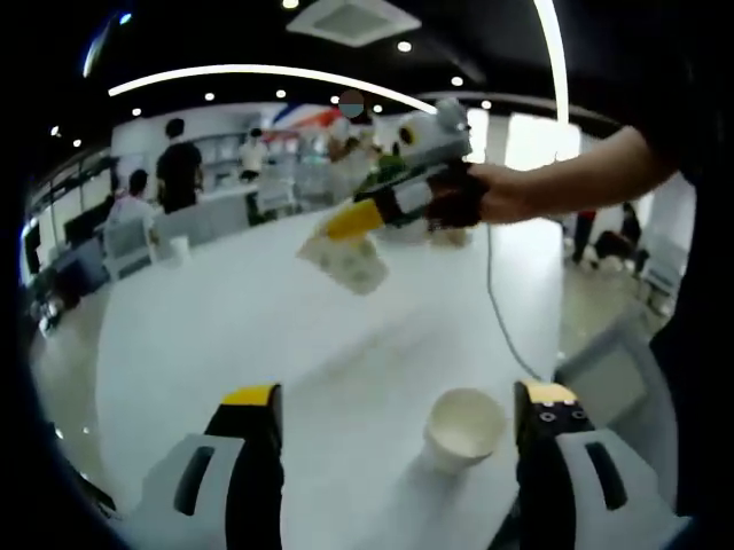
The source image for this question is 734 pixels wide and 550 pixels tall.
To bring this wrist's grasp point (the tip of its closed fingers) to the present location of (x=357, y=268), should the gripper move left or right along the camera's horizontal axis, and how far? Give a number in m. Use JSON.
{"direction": "left", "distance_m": 0.031}

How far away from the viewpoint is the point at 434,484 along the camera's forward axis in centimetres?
20.2

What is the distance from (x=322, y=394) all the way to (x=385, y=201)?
0.268m

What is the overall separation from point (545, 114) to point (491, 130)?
1327 millimetres

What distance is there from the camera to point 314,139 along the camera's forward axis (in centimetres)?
445.1

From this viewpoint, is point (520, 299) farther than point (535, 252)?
No

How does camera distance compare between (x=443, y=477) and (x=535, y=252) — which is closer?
(x=443, y=477)

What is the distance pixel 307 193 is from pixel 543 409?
302.5 cm

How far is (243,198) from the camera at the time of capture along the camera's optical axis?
973 millimetres

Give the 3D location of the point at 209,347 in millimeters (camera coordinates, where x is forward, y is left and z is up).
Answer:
(347, 338, -123)

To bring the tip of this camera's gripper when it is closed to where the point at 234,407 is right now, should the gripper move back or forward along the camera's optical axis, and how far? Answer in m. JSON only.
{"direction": "back", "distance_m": 0.048}

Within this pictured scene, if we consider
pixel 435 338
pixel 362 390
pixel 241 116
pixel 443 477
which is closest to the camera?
pixel 443 477

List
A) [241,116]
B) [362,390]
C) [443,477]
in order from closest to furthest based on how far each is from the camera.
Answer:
[443,477]
[362,390]
[241,116]

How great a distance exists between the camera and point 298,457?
21.8 cm

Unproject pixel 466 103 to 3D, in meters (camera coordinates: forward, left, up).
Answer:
(4.181, -1.645, 3.936)

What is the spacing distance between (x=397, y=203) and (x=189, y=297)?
0.602 metres

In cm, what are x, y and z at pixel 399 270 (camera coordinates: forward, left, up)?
(66.1, -2.1, 2.8)

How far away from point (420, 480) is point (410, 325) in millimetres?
289

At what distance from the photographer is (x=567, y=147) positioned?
3.375 meters

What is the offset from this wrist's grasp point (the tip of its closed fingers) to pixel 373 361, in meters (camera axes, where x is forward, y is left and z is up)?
(0.250, 0.027, -0.077)

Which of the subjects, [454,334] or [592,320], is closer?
[454,334]

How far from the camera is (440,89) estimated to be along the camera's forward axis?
377.6 centimetres

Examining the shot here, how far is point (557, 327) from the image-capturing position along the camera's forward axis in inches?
18.16

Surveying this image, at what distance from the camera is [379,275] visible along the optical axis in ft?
0.804

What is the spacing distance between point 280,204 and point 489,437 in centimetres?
299.3

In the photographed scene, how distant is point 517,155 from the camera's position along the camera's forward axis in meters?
4.129

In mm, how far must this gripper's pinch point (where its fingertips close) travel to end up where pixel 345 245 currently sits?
134
